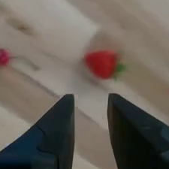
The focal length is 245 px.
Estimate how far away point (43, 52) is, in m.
0.270
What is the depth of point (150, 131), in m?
0.071
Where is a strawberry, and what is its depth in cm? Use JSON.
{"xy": [103, 64], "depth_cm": 25.9}
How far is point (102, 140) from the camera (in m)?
0.294
